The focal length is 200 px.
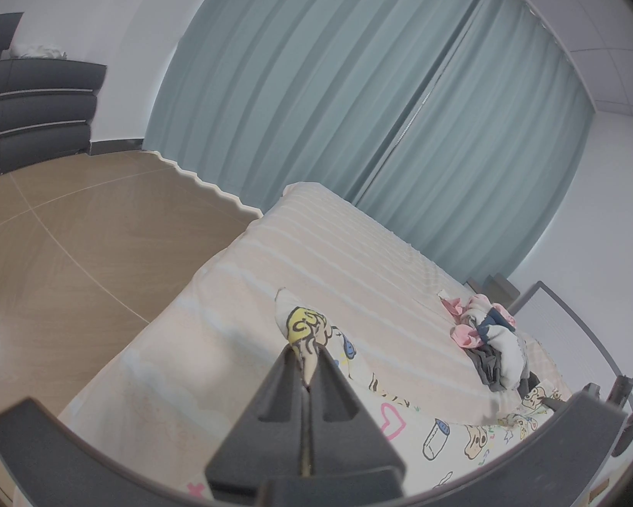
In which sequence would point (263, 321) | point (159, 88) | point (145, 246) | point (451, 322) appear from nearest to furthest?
point (263, 321), point (451, 322), point (145, 246), point (159, 88)

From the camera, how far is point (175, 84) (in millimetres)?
886

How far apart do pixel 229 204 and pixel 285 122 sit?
0.652 meters

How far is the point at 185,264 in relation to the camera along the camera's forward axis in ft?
2.261

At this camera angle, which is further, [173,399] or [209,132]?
[209,132]

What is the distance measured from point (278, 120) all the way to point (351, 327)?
1.243 meters

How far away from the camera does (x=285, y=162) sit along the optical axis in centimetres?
118.4

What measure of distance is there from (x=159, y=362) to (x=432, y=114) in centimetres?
151.6

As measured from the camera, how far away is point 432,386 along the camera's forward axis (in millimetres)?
244

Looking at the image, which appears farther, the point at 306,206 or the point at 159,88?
the point at 159,88

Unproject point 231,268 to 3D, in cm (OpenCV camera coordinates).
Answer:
(-10.7, 2.0, 24.0)

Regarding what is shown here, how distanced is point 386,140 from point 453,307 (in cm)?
98.8

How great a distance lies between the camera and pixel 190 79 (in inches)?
34.71

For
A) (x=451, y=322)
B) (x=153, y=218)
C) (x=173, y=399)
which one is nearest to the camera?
(x=173, y=399)

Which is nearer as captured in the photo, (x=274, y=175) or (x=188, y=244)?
(x=188, y=244)

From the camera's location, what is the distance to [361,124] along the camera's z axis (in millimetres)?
1043

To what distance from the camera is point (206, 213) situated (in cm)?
102.4

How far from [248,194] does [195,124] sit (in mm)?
640

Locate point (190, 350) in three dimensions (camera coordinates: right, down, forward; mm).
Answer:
(-100, 80, 135)

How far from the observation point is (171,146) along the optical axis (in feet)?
3.713

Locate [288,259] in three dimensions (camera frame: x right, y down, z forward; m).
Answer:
(-0.045, 0.009, 0.317)

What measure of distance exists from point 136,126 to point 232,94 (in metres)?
0.783

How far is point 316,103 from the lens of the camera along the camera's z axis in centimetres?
100.5
